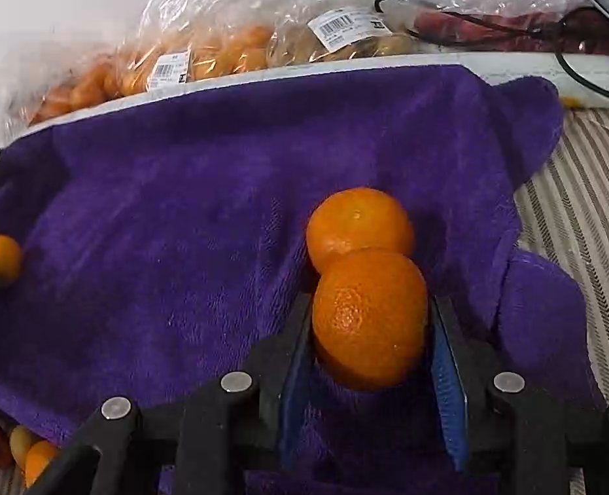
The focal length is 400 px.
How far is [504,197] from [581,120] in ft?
0.431

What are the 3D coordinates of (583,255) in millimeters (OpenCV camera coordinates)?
(118, 6, 142)

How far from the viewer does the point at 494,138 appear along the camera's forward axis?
0.150 m

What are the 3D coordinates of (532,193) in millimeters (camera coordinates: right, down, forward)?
(109, -25, 171)

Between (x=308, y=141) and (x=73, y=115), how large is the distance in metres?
0.224

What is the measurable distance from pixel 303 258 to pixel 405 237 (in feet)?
0.149

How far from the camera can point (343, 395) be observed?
0.131m

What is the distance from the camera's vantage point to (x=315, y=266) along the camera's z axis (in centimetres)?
15.1

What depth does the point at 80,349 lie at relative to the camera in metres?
0.175

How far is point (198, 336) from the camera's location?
6.43 inches

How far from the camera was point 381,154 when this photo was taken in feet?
0.632

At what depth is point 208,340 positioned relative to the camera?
0.161 meters

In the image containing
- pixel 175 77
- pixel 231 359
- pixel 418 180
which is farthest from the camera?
pixel 175 77

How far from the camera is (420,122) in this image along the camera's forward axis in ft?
0.620

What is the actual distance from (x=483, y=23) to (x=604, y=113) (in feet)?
0.331

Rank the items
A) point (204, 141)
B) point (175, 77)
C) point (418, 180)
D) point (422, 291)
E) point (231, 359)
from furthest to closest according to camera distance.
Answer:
point (175, 77), point (204, 141), point (418, 180), point (231, 359), point (422, 291)

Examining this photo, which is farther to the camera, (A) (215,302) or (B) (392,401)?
(A) (215,302)

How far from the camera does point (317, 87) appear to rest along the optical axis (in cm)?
21.6

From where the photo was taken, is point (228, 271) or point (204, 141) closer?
point (228, 271)

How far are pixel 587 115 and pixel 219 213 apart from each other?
22.7 cm

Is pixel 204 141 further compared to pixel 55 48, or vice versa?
pixel 55 48

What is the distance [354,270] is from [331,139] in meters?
0.124

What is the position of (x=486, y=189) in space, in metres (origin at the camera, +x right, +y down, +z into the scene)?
(0.065, -0.020, 0.133)
